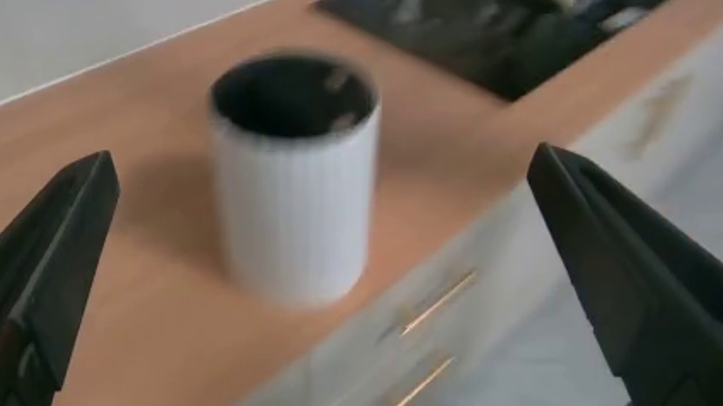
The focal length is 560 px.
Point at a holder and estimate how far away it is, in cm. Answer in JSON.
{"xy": [295, 176], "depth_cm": 40.4}
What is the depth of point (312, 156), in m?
0.397
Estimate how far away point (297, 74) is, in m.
0.488
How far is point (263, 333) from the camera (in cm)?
51.2
